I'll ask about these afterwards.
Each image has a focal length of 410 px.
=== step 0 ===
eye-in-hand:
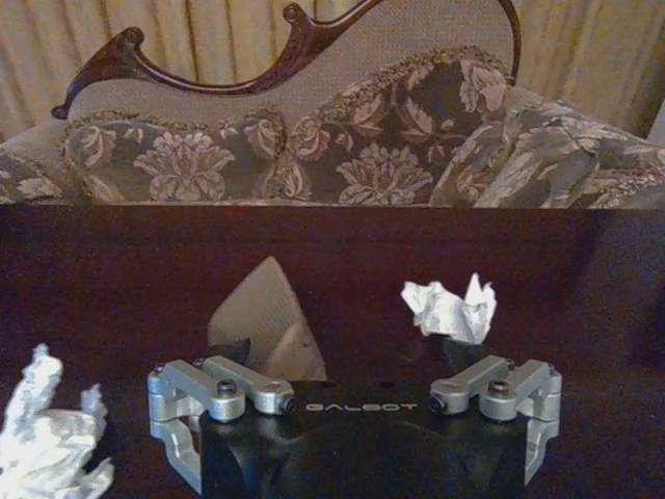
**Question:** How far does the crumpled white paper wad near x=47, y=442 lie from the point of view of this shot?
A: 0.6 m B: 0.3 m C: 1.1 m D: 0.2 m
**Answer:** D

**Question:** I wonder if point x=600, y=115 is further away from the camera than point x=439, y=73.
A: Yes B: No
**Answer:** A

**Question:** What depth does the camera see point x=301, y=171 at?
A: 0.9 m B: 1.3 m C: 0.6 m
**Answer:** B

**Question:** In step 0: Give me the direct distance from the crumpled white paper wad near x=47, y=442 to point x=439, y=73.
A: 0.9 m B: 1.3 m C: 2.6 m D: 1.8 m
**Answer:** B

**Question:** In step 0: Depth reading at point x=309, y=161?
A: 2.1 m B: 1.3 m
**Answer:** B

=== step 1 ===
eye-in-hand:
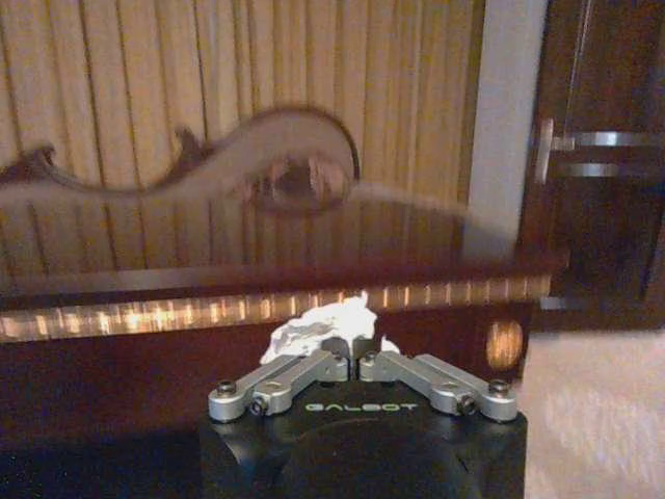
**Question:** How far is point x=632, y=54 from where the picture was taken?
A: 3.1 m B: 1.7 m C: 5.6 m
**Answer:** B

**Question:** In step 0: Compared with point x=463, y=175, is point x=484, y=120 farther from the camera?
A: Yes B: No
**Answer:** A

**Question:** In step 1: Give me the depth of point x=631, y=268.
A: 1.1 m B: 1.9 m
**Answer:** B

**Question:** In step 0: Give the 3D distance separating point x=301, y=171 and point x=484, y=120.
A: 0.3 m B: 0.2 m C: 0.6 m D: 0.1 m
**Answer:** C

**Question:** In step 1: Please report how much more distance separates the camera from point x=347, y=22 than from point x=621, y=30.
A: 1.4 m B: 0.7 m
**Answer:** B

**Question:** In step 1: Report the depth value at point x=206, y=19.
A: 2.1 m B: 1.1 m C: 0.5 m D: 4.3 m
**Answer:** A

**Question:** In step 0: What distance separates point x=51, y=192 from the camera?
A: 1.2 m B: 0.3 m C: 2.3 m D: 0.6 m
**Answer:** A

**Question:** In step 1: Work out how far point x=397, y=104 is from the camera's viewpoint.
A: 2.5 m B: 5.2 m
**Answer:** A

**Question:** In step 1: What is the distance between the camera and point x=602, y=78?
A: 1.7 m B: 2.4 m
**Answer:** A

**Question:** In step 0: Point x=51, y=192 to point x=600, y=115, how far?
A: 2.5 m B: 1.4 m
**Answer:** A

